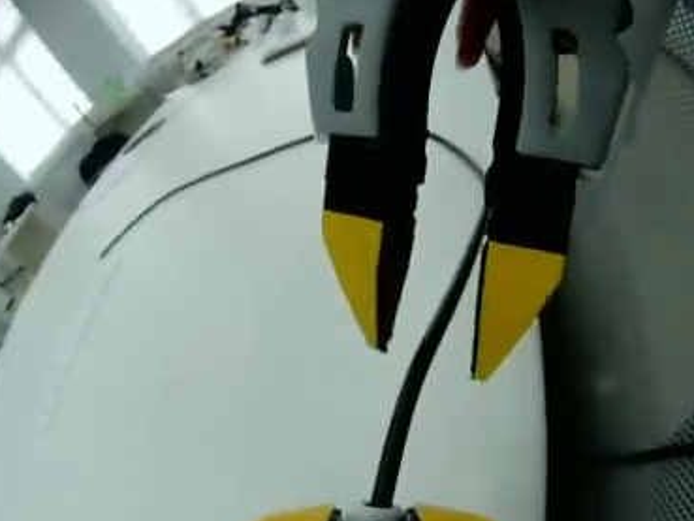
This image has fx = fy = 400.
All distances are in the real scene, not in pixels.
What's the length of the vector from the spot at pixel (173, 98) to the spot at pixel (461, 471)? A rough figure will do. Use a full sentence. The spot at pixel (461, 471) lies at a distance from the spot at pixel (173, 98) of about 1557 mm.
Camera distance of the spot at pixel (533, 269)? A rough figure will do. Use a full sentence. The distance between the lens and the spot at pixel (533, 269) is 92 mm.
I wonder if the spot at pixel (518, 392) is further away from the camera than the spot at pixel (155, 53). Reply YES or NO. NO.
